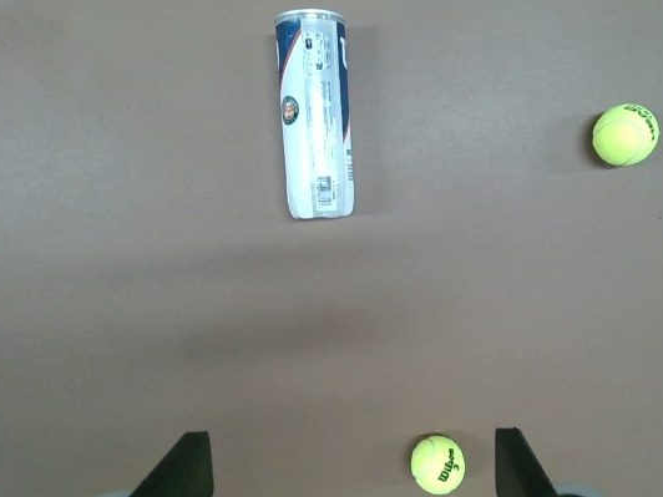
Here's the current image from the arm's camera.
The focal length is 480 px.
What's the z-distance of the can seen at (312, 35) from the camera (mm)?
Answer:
483 millimetres
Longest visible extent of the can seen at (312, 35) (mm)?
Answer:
210 millimetres
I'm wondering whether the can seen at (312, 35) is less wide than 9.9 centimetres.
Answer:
Yes
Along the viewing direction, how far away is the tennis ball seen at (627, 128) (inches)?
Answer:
20.0 inches
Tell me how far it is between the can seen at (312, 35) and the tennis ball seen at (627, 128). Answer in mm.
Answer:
342 millimetres
